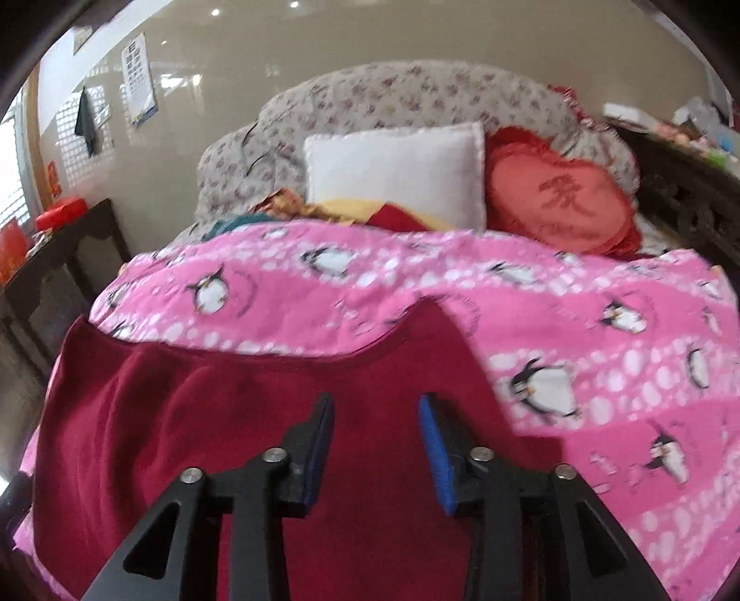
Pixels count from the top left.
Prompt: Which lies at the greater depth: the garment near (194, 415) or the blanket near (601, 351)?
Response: The blanket is further away.

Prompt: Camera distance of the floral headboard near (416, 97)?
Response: Maybe 20.1 inches.

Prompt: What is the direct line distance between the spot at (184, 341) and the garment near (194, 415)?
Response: Best guess: 3.6 inches.

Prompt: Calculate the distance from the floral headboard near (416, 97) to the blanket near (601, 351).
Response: I'd say 26.2 inches.

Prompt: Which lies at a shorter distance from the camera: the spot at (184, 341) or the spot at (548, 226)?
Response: The nearer one is the spot at (184, 341).

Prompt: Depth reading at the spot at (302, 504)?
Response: 2.5 inches from the camera.

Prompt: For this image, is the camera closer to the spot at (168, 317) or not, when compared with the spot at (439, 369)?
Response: no

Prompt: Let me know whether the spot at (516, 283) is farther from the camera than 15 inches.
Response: no

